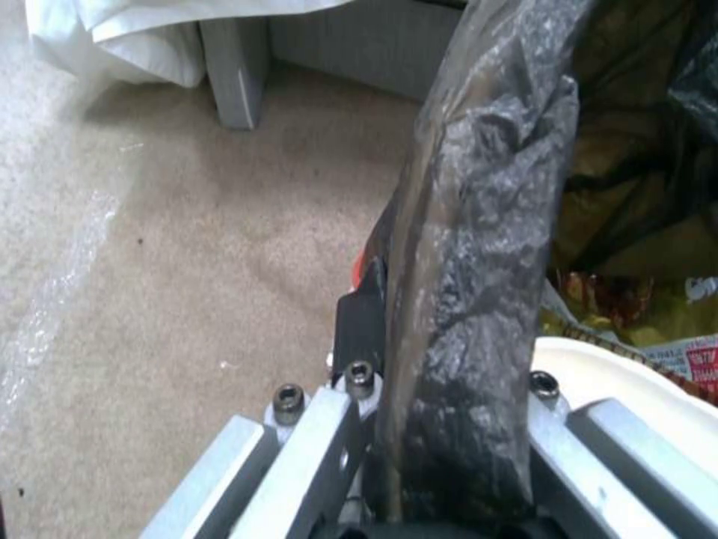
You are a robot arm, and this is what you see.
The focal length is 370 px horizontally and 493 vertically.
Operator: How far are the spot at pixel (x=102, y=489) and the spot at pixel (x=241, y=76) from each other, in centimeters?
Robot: 41.2
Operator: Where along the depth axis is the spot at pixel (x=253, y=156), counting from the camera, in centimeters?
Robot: 55.9
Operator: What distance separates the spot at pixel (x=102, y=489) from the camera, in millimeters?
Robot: 361
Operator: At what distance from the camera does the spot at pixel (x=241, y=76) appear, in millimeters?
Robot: 513
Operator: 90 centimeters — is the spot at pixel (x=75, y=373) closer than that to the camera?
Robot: Yep
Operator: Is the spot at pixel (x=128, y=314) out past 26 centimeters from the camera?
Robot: Yep
